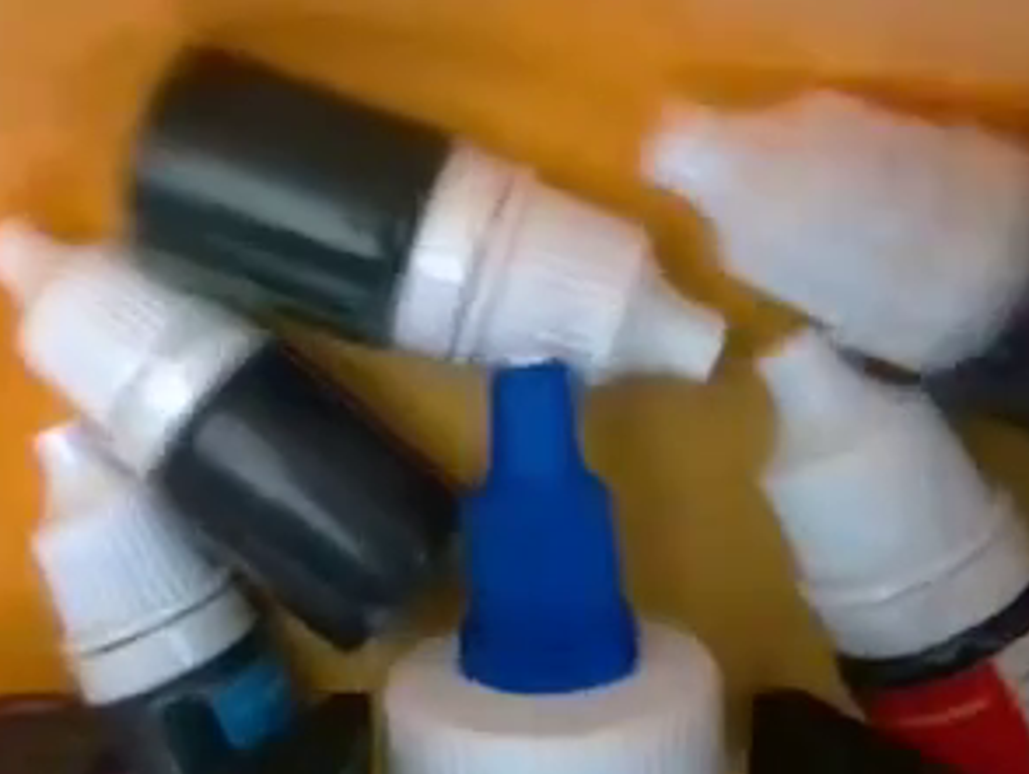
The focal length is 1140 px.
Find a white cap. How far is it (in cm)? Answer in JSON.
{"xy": [880, 211], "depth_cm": 8.0}
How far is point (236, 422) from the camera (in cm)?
9.2
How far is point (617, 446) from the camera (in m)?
0.100
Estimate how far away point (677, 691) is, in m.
0.085
